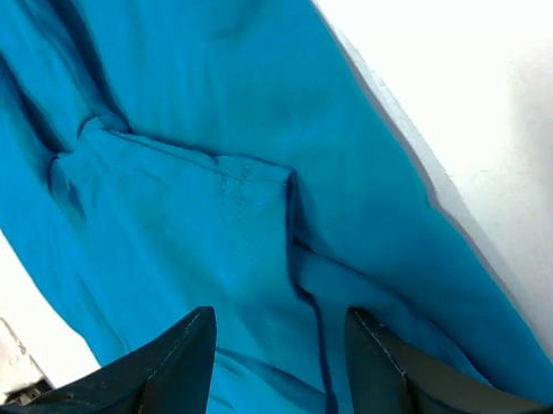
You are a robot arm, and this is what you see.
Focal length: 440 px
fingertips to the cloth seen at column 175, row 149 along approach axis: 3.7 cm
lateral correction for the cloth: left
